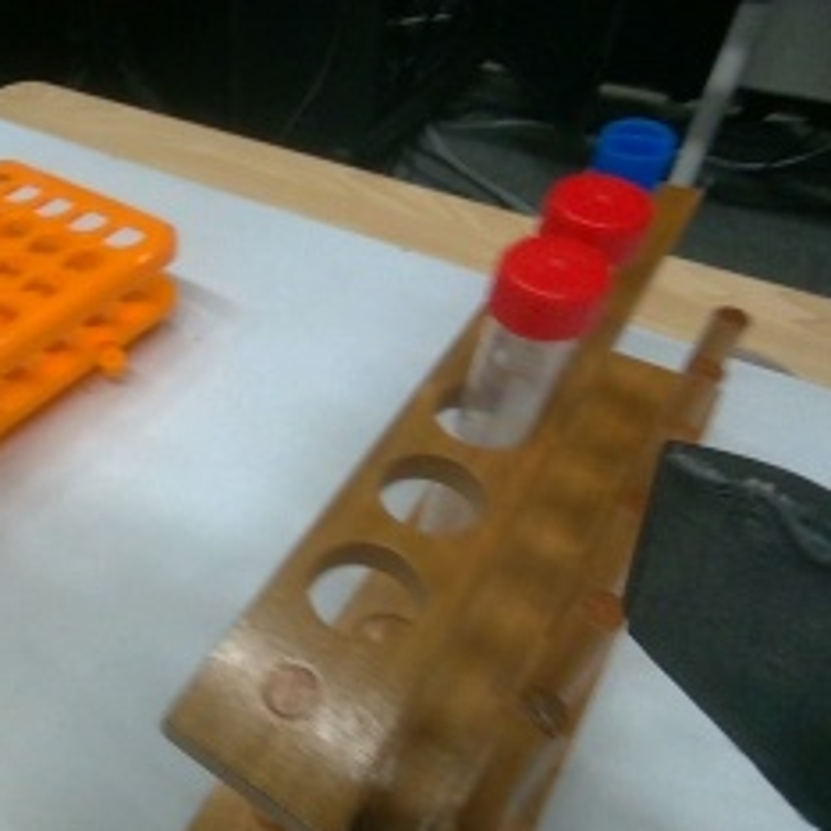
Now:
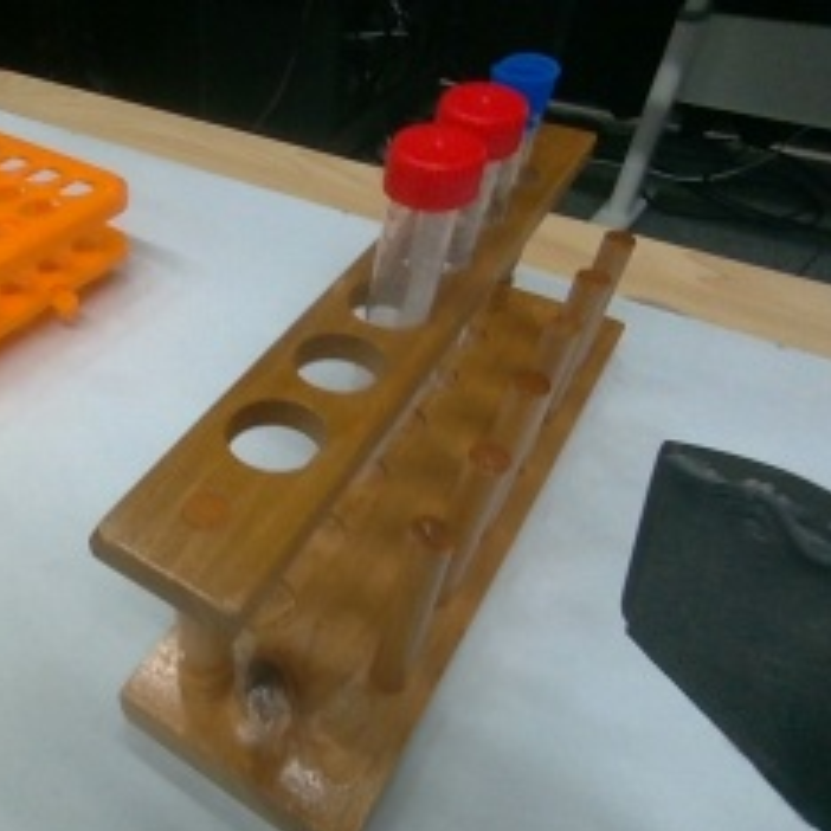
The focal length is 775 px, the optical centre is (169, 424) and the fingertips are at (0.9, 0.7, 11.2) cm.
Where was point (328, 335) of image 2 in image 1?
[418, 456]
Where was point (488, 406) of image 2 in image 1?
[575, 492]
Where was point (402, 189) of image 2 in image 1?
[512, 314]
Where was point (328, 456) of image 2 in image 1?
[427, 619]
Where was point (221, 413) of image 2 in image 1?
[302, 560]
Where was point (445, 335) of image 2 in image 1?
[547, 451]
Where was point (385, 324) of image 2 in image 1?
[481, 442]
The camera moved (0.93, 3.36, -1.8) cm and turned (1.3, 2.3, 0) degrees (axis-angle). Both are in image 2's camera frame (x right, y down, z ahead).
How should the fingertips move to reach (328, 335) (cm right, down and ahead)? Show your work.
Same point in image 1: (418, 456)
Lens distortion: small
With the camera's turn undone = (418, 456) rotated by (-1.3, -2.3, 0) degrees = (384, 473)
Disparity in y = 473 - 335 = 138 px
Pixels from centre = 473 - 424 = 49 px
Depth = (focal length · move down - pixels from centre · move ahead) / disparity = (775 · 3.36 - 49 · (-1.8)) / 138 = (2604 - (-88.2)) / 138 = 2692.2 / 138 = 19.5 cm
Right of the camera = (x - centre x) · depth / focal length = (328 - 169) · 19.5 / 775 = 4.0 cm
Down from the camera = (y - centre y) · depth / focal length = (335 - 424) · 19.5 / 775 = -2.2 cm
From the fingertips = (right, down, depth) - fingertips = (4.0, -2.2, 19.5) - (0.9, 0.7, 11.2) = (3.1, -2.9, 8.3) cm
Would the fingertips close on that exact spot? no
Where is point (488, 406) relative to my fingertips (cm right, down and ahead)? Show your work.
Same point in image 1: (575, 492)
Lens distortion: small
With the camera's turn undone = (575, 492) rotated by (-1.3, -2.3, 0) degrees = (537, 508)
Disparity in y = 508 - 406 = 102 px
Pixels from centre = 508 - 424 = 84 px
Depth = (focal length · move down - pixels from centre · move ahead) / disparity = (775 · 3.36 - 84 · (-1.8)) / 102 = (2604 - (-151.2)) / 102 = 2755.2 / 102 = 27.0 cm
Right of the camera = (x - centre x) · depth / focal length = (488 - 169) · 27.0 / 775 = 11.1 cm
Down from the camera = (y - centre y) · depth / focal length = (406 - 424) · 27.0 / 775 = -0.6 cm
From the fingertips = (right, down, depth) - fingertips = (11.1, -0.6, 27.0) - (0.9, 0.7, 11.2) = (10.2, -1.3, 15.8) cm
Would the fingertips close on that exact spot? no
